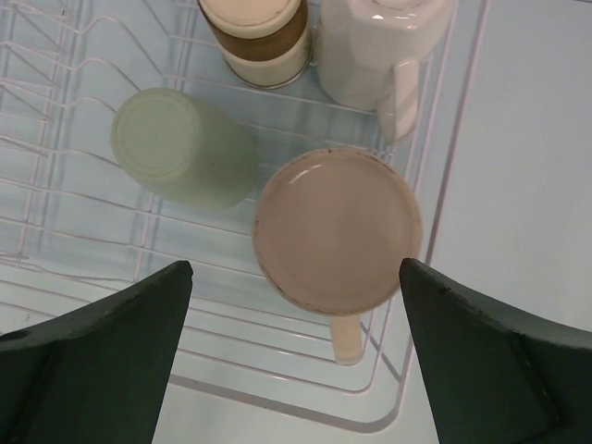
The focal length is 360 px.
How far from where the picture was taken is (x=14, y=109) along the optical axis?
331 millimetres

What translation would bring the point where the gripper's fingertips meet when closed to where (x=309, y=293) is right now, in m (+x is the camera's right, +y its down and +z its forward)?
(0.006, 0.013, 0.013)

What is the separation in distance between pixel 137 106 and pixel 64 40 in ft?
0.687

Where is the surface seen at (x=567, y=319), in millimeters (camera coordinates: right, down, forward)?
(228, 80, 303)

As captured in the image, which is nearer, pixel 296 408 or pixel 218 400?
pixel 296 408

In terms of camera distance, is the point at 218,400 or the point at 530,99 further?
the point at 218,400

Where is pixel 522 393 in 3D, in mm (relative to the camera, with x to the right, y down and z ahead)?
(43, 32, 68)

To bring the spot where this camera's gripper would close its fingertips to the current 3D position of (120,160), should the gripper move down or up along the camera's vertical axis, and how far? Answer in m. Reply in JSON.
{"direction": "up", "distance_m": 0.054}

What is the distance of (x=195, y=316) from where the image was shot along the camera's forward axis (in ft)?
1.074

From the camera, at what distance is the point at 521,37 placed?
11.70 inches

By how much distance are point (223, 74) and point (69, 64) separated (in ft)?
0.473

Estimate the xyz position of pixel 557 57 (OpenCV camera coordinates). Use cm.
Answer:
(21.3, -13.8, 29.6)

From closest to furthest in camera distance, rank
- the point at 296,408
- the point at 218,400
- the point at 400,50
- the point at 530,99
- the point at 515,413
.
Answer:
the point at 515,413 → the point at 400,50 → the point at 296,408 → the point at 530,99 → the point at 218,400

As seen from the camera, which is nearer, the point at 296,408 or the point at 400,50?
the point at 400,50

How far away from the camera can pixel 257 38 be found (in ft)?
0.737

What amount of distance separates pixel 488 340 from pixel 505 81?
29.4 centimetres

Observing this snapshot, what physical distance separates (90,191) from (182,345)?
0.165m

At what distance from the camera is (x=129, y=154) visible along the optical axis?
19.8 centimetres

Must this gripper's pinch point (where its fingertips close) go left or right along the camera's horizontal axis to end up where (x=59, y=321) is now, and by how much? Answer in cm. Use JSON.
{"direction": "left", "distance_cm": 5.7}

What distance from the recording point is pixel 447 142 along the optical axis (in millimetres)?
305

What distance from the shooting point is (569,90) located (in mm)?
296

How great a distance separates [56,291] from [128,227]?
94mm

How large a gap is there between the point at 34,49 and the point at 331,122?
0.919 ft

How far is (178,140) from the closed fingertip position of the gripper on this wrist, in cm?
10.2

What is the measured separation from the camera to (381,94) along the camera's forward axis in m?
0.261

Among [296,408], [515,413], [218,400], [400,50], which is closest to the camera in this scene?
[515,413]

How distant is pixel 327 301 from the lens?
162 mm
